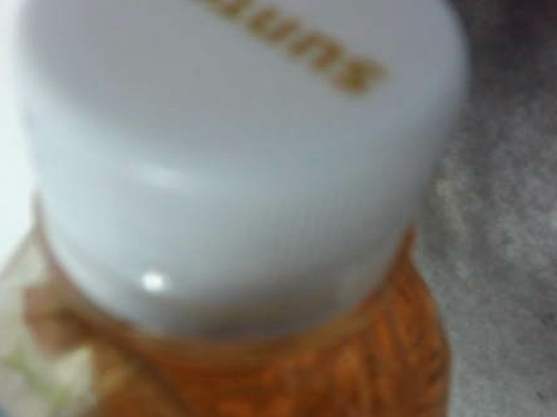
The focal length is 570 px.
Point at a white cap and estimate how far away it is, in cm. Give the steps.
Location: (243, 99)
Edge pixels: (31, 136), (444, 136)
Size in the image = 444 - 31 = 413 px
Actual size: about 18.1 cm
Depth = focal length * actual size / size in the image = 570 * 18.1 / 413 = 25.0 cm
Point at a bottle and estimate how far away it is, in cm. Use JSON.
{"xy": [213, 349], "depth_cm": 27.5}
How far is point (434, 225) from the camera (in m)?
0.270
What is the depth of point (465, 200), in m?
0.249
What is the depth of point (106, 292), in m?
0.275
